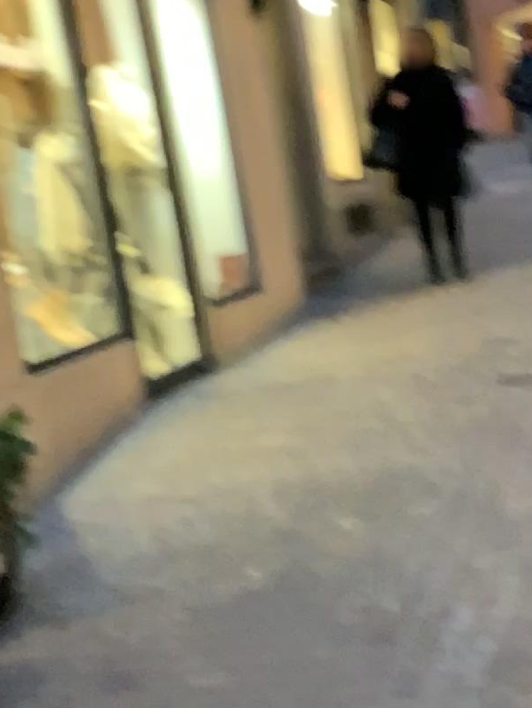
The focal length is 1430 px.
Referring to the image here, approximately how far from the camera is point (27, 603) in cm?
428

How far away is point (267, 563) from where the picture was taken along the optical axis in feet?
14.1

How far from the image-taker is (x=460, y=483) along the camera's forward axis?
477 cm

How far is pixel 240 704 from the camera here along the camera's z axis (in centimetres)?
333
